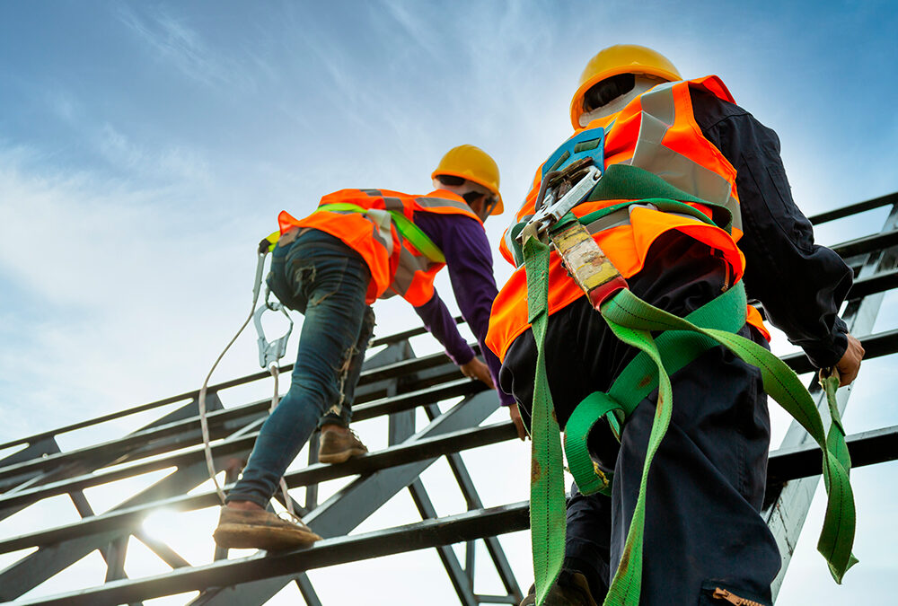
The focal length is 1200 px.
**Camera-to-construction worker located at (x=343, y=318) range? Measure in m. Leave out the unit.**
3.46

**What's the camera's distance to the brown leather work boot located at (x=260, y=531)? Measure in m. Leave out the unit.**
3.02

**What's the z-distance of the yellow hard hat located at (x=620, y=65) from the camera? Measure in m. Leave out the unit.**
2.70

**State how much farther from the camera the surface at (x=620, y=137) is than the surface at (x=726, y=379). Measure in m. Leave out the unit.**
0.36

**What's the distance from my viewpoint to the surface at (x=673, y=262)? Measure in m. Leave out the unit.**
2.21

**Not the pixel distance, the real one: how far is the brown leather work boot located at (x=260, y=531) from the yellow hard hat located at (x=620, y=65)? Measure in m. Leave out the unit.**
1.44

